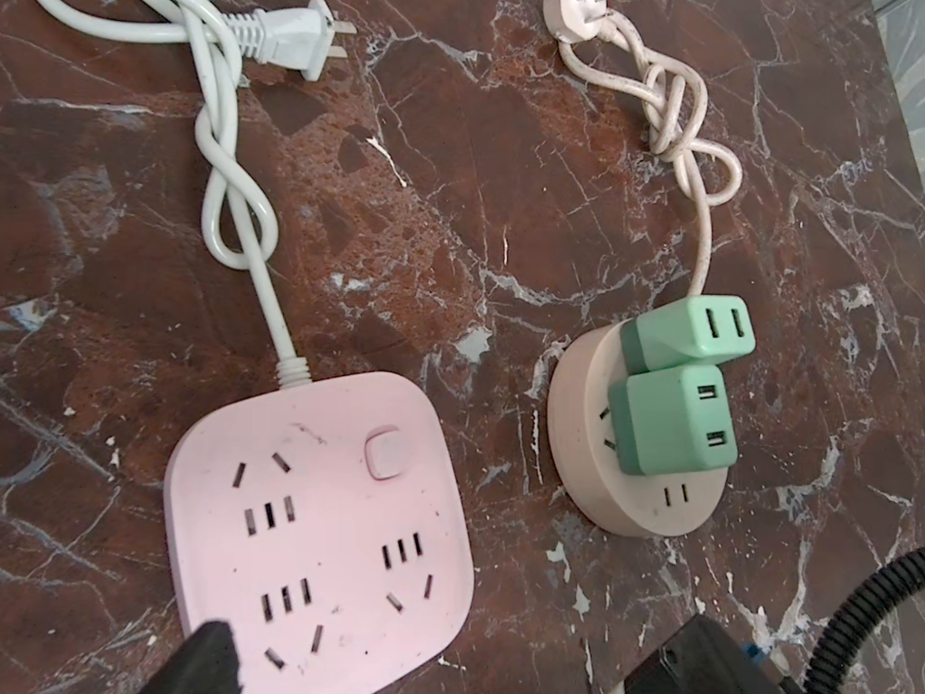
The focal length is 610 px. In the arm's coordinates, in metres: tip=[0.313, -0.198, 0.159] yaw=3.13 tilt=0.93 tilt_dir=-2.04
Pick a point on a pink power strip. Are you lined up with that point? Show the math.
Pink power strip: at (325, 522)
Going straight down, the gripper lands at: (261, 603)
Gap right in the picture ≈ 0.019 m
Gap up in the picture ≈ 0.023 m
Picture right, in the arm's axes = (cos(yaw), sin(yaw)) = (cos(3.13), sin(3.13)) = (-1.000, 0.012)
Picture up, in the arm's axes = (-sin(yaw), cos(yaw)) = (-0.012, -1.000)
Move = gap right · picture right + gap up · picture up = 0.019 · (-1.000, 0.012) + 0.023 · (-0.012, -1.000) = (-0.019, -0.023) m
New position = tip + move = (0.313, -0.198) + (-0.019, -0.023) = (0.294, -0.221) m
Distance to move = √((-0.019)² + (-0.023)²) = 0.030 m
Lined up (within 0.02 m)? 0.030 ≥ 0.02, so no
